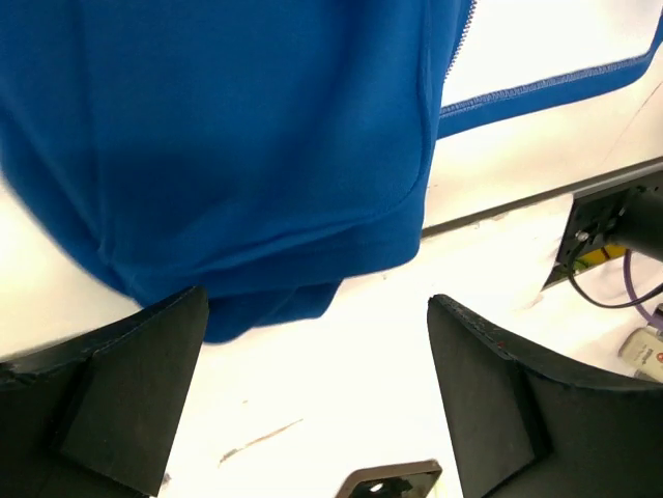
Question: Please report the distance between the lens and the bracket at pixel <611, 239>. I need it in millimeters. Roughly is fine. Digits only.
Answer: 442

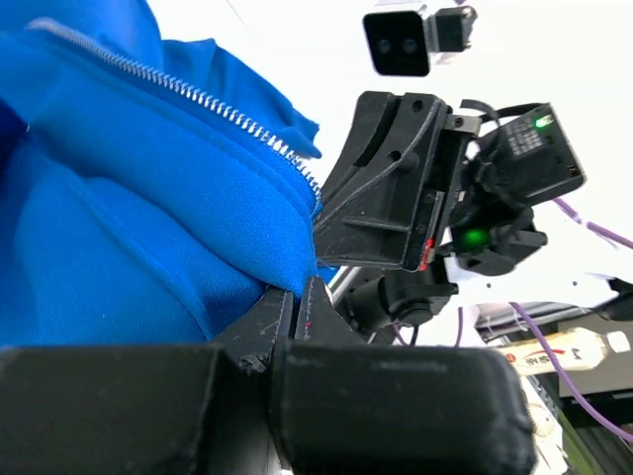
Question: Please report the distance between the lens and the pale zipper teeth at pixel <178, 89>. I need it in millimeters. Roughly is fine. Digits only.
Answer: 118

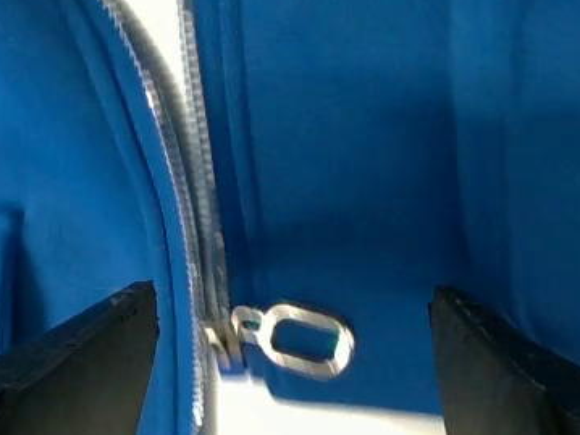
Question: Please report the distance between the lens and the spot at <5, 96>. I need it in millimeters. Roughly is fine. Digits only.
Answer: 156

